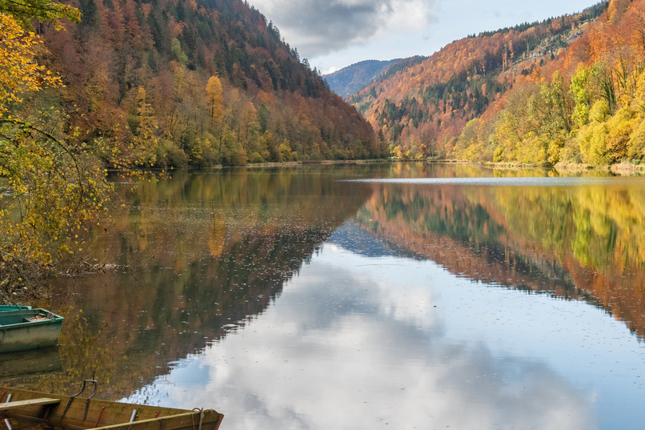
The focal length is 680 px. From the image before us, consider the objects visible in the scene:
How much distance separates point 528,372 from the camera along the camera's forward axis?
12.7 meters

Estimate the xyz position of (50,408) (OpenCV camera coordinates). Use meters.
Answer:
(-3.54, 2.50, 9.31)

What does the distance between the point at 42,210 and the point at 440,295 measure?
11.1 m

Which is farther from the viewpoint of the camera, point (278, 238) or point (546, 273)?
point (278, 238)

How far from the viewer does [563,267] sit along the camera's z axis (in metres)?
22.8

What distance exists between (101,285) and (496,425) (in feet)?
47.1

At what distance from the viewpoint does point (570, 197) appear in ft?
154

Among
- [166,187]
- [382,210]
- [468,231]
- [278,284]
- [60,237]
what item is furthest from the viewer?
[166,187]

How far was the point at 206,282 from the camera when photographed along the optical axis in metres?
21.6

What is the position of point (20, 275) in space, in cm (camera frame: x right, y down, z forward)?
(-881, 172, 2065)

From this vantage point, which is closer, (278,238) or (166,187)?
(278,238)

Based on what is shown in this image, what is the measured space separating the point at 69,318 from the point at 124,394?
6207mm

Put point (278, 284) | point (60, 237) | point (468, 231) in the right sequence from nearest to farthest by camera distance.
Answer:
point (278, 284) → point (60, 237) → point (468, 231)

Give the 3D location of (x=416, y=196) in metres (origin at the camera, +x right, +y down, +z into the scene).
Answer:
(7.77, -1.59, 55.50)

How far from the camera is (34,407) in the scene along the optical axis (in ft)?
30.5

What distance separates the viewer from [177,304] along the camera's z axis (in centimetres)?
1874

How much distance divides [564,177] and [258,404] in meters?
71.6

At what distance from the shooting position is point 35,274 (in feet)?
69.7

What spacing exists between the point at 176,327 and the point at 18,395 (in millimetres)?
6891

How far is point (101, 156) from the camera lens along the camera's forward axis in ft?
55.3

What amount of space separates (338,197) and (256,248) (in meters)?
27.3

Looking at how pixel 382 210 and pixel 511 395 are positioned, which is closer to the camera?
pixel 511 395

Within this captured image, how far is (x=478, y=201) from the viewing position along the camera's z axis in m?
48.4
